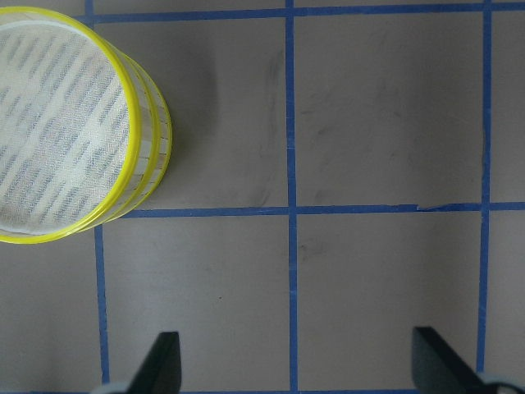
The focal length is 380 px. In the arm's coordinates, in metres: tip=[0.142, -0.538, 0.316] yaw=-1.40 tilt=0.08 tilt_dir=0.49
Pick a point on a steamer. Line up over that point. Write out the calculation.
Steamer: at (155, 139)
Where the gripper would land: (281, 239)
Offset right in the picture ≈ -0.132 m
Offset up in the picture ≈ 0.117 m
Picture right, in the arm's axes = (cos(yaw), sin(yaw)) = (cos(-1.40), sin(-1.40)) = (0.170, -0.985)
Picture up, in the arm's axes = (-sin(yaw), cos(yaw)) = (0.985, 0.170)
Move = offset right × picture right + offset up × picture up = -0.132 × (0.170, -0.985) + 0.117 × (0.985, 0.170) = (0.093, 0.150) m
Target = tip + move = (0.142, -0.538) + (0.093, 0.150) = (0.235, -0.388) m
Distance to move = √(0.093² + 0.150²) = 0.176 m
Lined up to begin with (within 0.02 m)? 0.176 ≥ 0.02, so no
